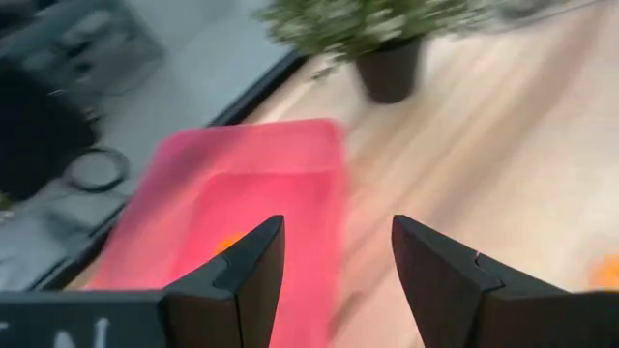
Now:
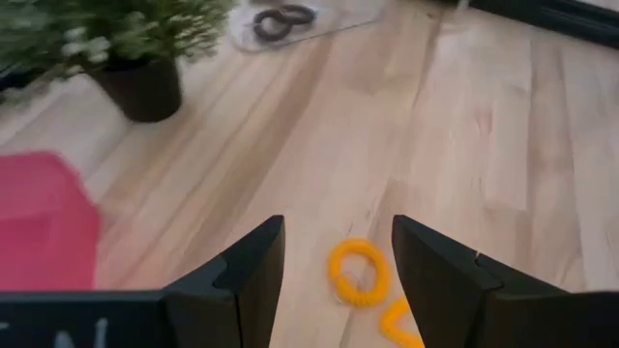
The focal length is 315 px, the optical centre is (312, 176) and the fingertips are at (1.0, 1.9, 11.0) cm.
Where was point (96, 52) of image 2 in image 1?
[387, 32]
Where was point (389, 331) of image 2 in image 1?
out of view
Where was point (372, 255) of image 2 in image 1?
out of view
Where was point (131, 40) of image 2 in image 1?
[420, 16]
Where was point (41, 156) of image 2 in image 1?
[318, 123]
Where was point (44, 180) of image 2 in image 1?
[316, 143]
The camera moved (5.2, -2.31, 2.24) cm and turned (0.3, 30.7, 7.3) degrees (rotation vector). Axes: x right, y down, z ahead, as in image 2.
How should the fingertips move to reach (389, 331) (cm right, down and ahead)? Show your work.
Match in image 1: out of view, so can't triangulate
Depth by eye ≈ 24.4 cm
Right of the camera = (x − centre x) × depth / focal length = (389 − 312) × 24.4 / 315 = 6.0 cm
Down from the camera = (y − centre y) × depth / focal length = (331 − 176) × 24.4 / 315 = 12.0 cm
Offset = (right, down, depth) − fingertips = (6.0, 12.0, 24.4) − (1.0, 1.9, 11.0) = (5.0, 10.1, 13.4) cm
Would the fingertips close on that exact spot? no
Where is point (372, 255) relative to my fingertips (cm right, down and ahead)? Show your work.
Match in image 1: out of view, so can't triangulate
Depth by eye ≈ 27.3 cm
Right of the camera = (x − centre x) × depth / focal length = (372 − 312) × 27.3 / 315 = 5.2 cm
Down from the camera = (y − centre y) × depth / focal length = (255 − 176) × 27.3 / 315 = 6.8 cm
Offset = (right, down, depth) − fingertips = (5.2, 6.8, 27.3) − (1.0, 1.9, 11.0) = (4.2, 4.9, 16.3) cm
Would the fingertips close on that exact spot? no
